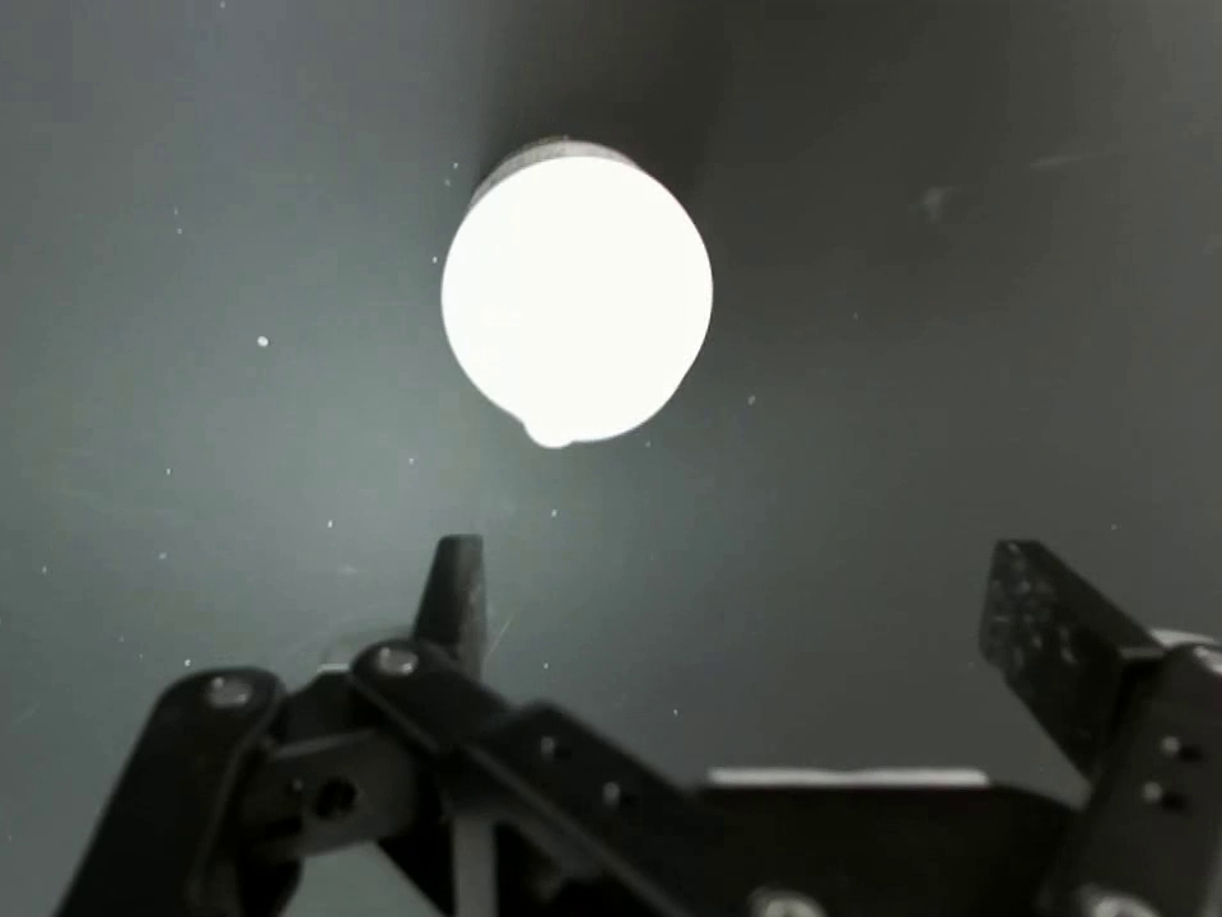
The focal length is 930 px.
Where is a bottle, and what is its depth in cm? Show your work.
Position in the image: (577, 299)
Endpoints: (472, 199), (679, 385)
Size in the image = √((679 − 472)² + (385 − 199)²) = 278 px
True size ≈ 5.6 cm
Distance = focal length × true size / size in the image = 930 × 5.6 / 278 = 18.7 cm
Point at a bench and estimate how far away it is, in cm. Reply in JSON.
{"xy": [892, 382], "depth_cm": 28.1}
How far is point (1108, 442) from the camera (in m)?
0.292
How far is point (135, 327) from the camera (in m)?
0.265
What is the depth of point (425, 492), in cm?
28.9
